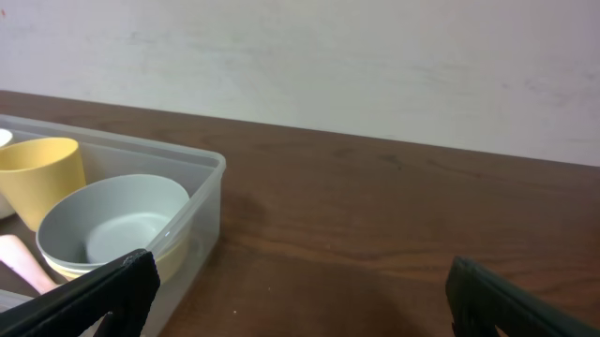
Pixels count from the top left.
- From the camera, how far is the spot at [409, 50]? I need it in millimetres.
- approx. 512 mm
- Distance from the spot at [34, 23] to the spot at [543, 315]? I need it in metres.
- approx. 0.841 m
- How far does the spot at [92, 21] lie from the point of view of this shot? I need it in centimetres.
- approx. 57.5 cm
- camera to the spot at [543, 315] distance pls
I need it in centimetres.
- approx. 6.0 cm
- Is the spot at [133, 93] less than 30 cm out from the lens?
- nope
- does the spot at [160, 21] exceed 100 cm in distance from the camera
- nope
